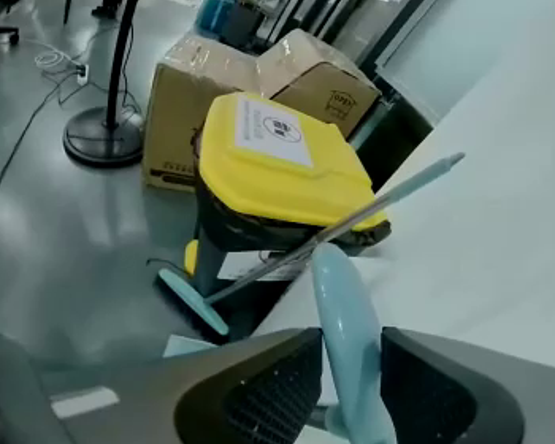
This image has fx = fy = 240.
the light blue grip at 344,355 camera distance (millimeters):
95
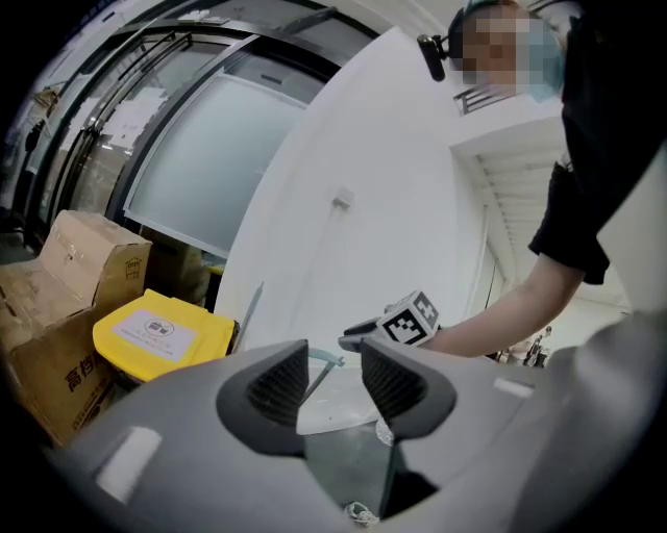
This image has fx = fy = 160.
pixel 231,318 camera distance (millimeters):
555
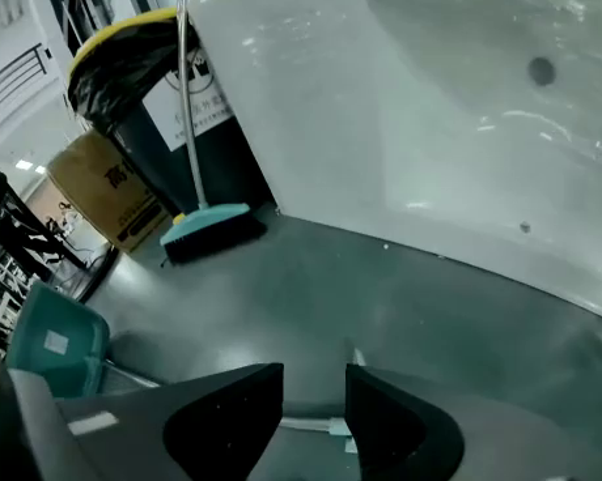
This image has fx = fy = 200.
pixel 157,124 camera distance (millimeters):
318
